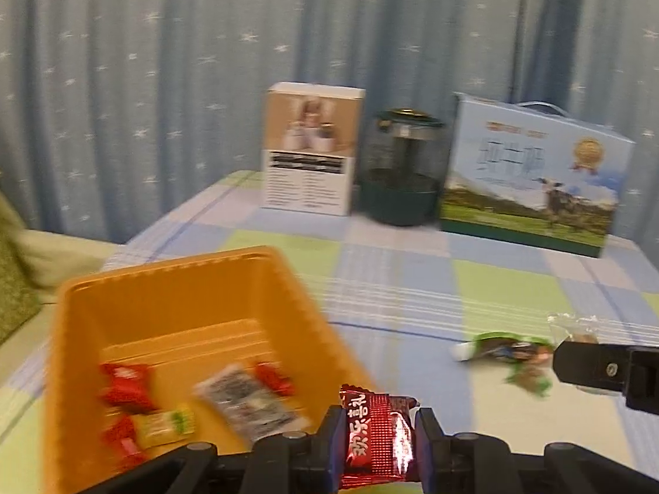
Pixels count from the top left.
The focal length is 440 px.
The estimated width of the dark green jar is four inches.
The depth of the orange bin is fifteen inches.
